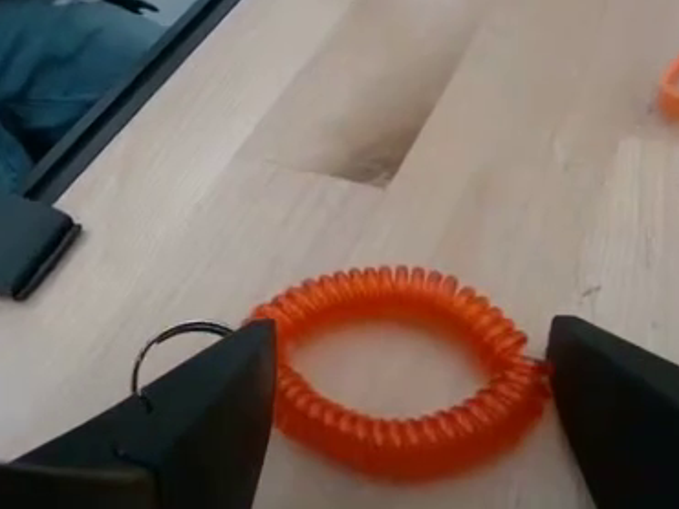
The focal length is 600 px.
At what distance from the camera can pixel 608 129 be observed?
125mm

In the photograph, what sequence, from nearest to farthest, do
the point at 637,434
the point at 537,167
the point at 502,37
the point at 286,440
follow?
1. the point at 637,434
2. the point at 286,440
3. the point at 537,167
4. the point at 502,37

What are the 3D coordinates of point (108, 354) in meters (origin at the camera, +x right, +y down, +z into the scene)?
(-0.047, 0.020, 0.121)

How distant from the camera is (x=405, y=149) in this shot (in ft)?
0.439

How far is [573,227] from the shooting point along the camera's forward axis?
11.4 cm

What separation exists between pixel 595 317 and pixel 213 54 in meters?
0.124

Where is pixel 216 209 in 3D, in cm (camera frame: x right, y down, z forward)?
(-2.8, -1.0, 13.6)

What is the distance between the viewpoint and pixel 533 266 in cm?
11.2

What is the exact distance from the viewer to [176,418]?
0.223 feet

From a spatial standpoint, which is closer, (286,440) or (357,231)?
(286,440)

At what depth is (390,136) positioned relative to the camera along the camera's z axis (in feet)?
0.450

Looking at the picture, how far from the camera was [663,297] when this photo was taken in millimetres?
103

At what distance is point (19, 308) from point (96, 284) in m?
0.018

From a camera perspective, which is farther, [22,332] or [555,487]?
[22,332]

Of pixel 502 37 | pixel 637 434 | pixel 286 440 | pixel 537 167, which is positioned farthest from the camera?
pixel 502 37

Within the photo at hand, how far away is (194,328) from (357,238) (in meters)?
0.038

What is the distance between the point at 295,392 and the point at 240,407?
2.0cm

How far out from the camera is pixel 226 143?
0.147 meters

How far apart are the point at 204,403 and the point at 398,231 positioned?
62 millimetres

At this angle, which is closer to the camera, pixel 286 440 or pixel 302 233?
pixel 286 440

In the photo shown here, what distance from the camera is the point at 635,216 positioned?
0.113 m

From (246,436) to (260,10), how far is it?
0.133 m

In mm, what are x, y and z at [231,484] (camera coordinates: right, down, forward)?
(-15, 31, 81)
